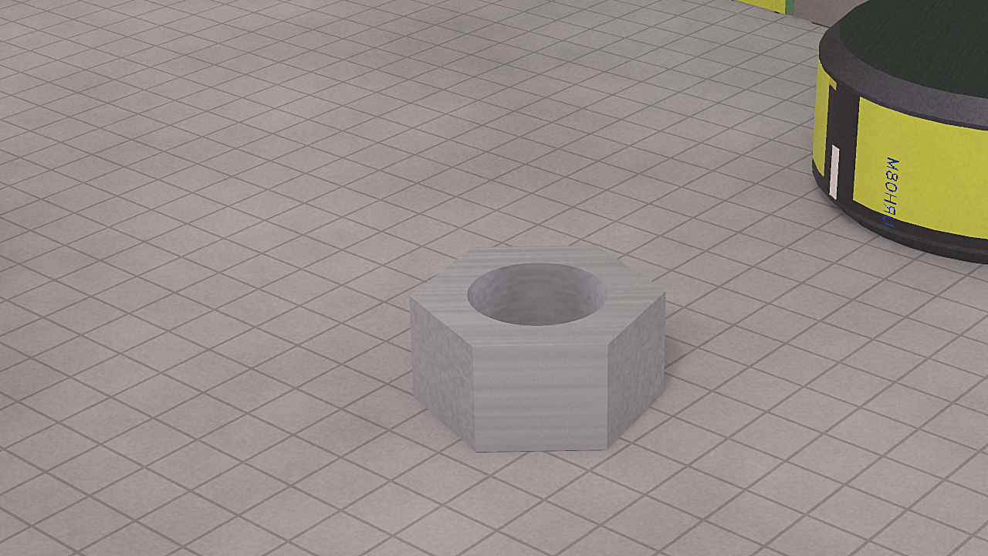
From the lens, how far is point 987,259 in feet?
1.297

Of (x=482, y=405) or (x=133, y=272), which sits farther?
(x=133, y=272)

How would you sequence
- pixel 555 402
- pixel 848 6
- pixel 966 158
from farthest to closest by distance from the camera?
pixel 848 6 → pixel 966 158 → pixel 555 402

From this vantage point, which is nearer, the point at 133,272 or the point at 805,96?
the point at 133,272

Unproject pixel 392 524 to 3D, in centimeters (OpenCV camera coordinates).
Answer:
(-1.6, 3.9, 31.7)

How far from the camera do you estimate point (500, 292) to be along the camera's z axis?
0.356 metres

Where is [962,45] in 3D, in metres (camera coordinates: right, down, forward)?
(0.097, -0.048, 0.411)

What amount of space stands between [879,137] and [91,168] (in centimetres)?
17.6

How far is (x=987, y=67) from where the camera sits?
399mm

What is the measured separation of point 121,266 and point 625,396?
120mm

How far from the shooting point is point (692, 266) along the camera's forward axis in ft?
1.312

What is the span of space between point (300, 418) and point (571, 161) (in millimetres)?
125

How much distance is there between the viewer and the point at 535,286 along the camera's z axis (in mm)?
357

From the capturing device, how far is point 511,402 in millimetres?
332

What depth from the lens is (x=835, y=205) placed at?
42.5cm

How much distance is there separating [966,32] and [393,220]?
12.7 cm

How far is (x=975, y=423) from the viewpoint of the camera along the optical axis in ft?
1.123
